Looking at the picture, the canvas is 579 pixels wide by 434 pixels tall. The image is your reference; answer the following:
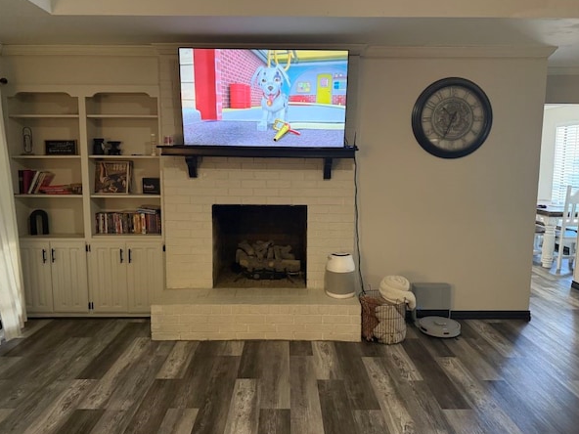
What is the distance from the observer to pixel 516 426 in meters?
2.28

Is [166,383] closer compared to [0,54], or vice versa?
[166,383]

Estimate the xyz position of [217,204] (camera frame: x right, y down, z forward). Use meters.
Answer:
(-0.63, -0.11, 3.61)

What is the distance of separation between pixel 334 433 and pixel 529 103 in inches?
124

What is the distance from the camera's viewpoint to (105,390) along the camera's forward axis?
2614 mm

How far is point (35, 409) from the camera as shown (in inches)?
95.2

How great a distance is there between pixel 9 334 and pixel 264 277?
209 centimetres

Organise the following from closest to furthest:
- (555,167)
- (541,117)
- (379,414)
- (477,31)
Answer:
(379,414) < (477,31) < (541,117) < (555,167)

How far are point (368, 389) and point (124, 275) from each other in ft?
7.61

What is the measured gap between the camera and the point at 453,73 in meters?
3.53

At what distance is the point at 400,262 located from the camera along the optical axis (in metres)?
3.74

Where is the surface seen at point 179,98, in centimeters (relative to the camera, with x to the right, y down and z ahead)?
(-93, -100, 347)

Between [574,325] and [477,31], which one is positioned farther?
[574,325]

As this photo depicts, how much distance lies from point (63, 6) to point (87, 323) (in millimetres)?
2544

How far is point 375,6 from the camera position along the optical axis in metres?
2.71

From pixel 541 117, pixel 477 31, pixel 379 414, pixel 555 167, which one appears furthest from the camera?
pixel 555 167

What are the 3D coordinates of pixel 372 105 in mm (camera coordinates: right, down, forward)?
(715, -969, 3561)

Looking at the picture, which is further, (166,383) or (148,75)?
(148,75)

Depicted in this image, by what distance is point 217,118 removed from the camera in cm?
326

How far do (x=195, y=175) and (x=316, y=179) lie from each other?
104 cm

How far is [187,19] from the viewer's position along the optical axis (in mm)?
2820

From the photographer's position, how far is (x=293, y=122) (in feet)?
10.7

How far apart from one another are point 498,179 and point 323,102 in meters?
1.74
